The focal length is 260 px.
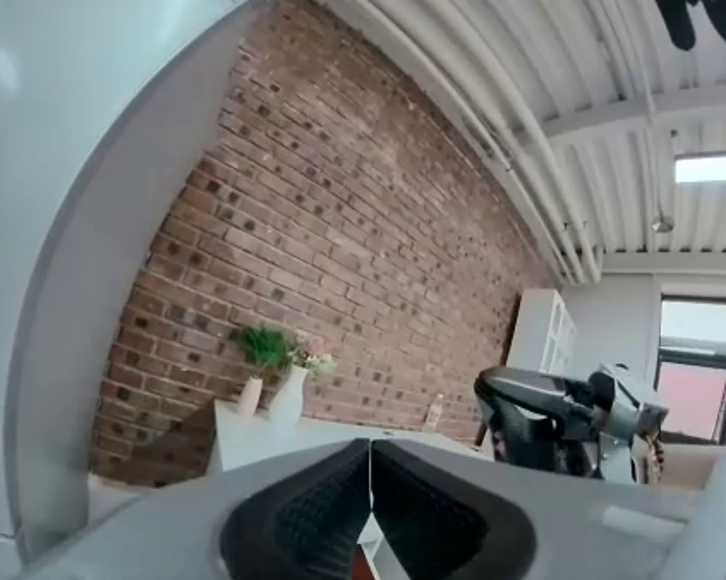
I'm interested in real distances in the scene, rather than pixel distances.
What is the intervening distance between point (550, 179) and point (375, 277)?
5.048 feet

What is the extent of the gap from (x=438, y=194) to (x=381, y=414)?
1.159 meters

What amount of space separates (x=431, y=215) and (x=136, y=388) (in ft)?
4.653

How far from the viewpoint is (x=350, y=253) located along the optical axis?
103.0cm

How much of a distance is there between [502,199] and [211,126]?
1.860 metres

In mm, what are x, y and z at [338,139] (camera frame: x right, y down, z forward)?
(-98, -618, 997)

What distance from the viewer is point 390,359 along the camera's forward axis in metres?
1.145

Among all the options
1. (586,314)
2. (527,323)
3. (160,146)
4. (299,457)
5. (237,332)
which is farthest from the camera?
(586,314)

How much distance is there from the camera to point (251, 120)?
80.0 cm

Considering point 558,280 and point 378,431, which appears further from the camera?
point 558,280

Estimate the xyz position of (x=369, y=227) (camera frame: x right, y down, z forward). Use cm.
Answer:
(2.8, -26.5, 108.3)

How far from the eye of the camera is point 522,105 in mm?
1098

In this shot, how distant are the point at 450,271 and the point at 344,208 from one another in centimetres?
70.3

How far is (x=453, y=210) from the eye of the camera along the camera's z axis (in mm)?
1408

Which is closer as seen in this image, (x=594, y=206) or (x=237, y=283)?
(x=237, y=283)

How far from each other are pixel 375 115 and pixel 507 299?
4.940ft

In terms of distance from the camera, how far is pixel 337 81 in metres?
0.987

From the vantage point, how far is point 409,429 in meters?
1.226

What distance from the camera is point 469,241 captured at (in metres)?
1.491

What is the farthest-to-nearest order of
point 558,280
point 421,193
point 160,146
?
1. point 558,280
2. point 421,193
3. point 160,146

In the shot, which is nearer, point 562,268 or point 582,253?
point 582,253

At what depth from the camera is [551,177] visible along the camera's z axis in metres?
1.506

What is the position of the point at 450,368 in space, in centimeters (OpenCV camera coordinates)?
(50.5, 44.5, 140.5)
